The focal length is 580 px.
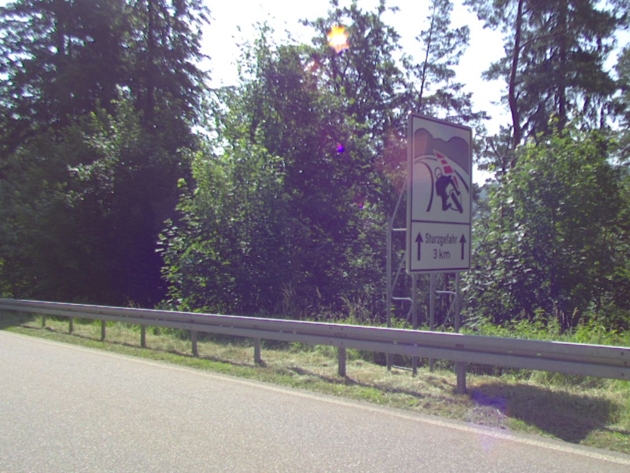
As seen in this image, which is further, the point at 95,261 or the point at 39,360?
the point at 95,261

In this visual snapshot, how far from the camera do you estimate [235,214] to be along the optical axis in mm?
16130

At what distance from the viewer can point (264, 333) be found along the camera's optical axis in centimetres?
917

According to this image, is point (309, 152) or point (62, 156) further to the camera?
point (62, 156)

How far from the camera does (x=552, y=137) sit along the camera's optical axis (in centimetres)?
1377

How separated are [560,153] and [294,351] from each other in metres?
8.56

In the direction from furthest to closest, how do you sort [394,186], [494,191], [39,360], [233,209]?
[494,191] > [394,186] > [233,209] > [39,360]

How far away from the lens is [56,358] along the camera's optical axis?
11.1 m

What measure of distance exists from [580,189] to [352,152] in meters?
8.73

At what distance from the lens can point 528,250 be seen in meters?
12.7

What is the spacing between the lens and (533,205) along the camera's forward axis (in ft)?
44.8

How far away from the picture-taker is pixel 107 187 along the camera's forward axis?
81.2ft

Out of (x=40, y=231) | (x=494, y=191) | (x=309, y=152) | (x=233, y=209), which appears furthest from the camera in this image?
(x=494, y=191)

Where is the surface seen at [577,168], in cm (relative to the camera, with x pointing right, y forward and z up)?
(645, 1360, 162)

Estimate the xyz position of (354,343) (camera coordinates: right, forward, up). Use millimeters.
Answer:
(536, 7617, -1388)

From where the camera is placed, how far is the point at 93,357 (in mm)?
11123

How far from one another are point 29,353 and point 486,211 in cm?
4211

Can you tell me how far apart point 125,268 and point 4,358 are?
15.9 m

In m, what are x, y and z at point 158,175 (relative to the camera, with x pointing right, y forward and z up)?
(-6.69, 26.12, 2.55)

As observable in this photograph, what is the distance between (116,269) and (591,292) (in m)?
19.0

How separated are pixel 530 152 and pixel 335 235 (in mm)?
9078

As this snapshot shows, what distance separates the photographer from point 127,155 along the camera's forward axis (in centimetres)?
2578

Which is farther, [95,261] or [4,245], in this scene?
[4,245]
